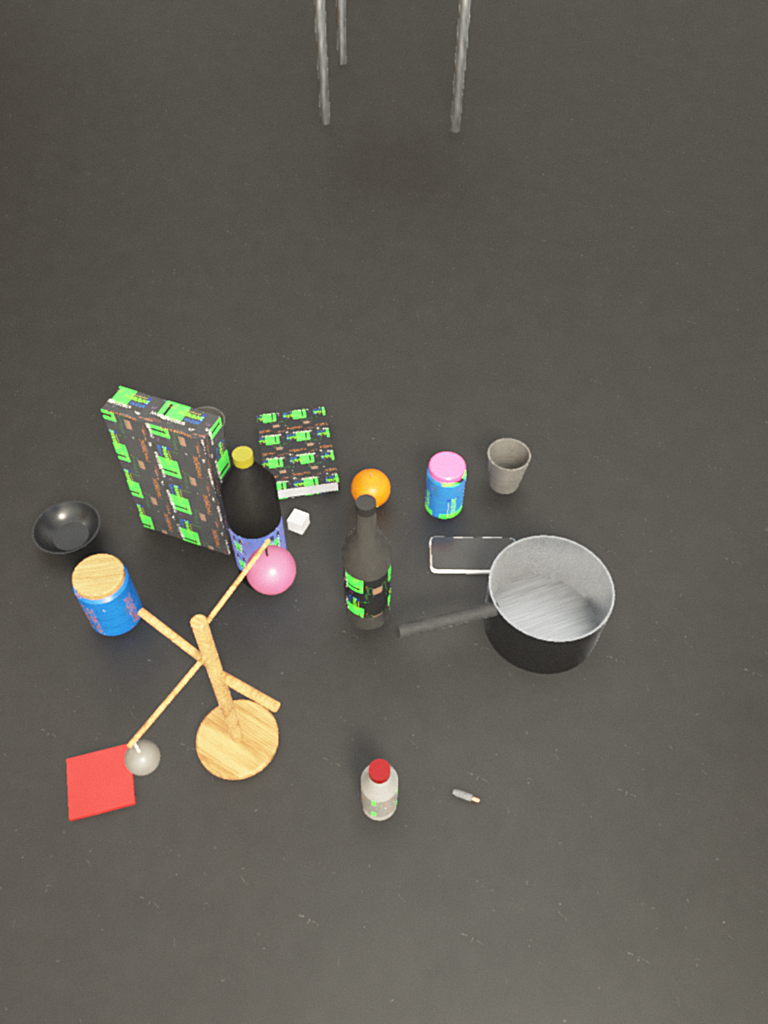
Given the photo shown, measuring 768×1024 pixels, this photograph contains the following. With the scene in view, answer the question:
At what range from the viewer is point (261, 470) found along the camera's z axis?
4.177ft

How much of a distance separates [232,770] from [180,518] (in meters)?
0.454

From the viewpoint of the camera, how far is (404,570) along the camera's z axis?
4.880 feet

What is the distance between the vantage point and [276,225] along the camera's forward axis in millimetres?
2127

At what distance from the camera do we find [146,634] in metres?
1.405

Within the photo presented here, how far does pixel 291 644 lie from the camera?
139.5 centimetres

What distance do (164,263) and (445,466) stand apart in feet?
3.253

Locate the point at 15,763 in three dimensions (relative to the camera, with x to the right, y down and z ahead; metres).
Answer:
(-0.560, 0.382, 1.268)

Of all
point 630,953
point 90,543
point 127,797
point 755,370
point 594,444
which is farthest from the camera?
point 755,370

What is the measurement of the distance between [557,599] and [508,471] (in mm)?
250

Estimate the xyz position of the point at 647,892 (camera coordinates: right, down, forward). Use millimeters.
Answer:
(367, 530, 1162)

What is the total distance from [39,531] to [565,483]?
98.3 centimetres

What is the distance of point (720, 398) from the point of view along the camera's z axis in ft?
5.769

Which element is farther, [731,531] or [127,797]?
[731,531]

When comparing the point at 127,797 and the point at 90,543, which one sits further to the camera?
the point at 90,543

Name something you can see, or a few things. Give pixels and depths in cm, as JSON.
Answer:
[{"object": "jar", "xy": [445, 485], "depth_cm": 147.9}]

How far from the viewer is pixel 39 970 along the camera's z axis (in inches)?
43.23

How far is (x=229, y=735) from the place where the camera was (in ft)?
4.208
